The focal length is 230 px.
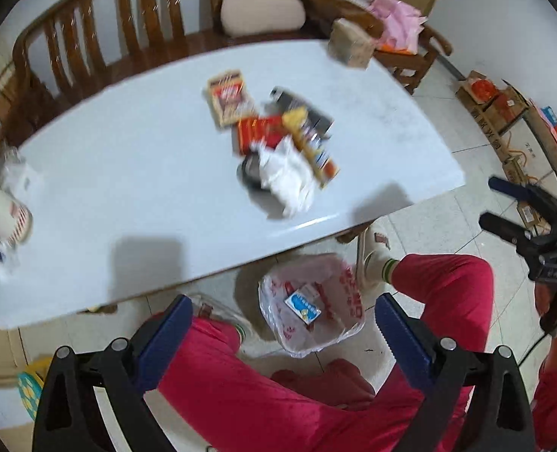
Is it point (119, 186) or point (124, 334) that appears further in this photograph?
point (124, 334)

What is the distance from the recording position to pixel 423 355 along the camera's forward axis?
0.06 m

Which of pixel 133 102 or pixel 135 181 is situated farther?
pixel 133 102

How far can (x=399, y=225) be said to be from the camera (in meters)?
0.87

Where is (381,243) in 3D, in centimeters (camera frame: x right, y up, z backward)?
(35.3, -5.8, -73.9)

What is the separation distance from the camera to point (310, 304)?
70.8cm

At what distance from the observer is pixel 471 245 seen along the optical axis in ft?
2.87

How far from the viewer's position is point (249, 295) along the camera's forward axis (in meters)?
0.74

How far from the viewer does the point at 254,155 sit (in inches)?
11.52

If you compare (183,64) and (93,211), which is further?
(183,64)

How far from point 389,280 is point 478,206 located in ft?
2.99

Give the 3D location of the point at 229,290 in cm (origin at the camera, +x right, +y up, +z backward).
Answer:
(-16.4, -21.5, -74.1)

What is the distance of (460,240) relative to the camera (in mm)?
877

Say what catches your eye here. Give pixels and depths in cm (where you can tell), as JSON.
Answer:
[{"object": "small blue-and-white carton", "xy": [304, 305], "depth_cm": 70.6}, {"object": "brown paper bag", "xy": [351, 46], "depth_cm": 36.1}, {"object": "crumpled white tissue", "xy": [287, 175], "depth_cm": 25.0}, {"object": "clear plastic bag", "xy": [345, 283]}, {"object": "white table", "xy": [115, 188], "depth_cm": 28.5}]

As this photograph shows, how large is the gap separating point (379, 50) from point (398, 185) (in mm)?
971

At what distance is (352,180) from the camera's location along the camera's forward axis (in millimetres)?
311

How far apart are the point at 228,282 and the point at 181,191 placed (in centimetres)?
51.8

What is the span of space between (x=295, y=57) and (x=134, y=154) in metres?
0.39
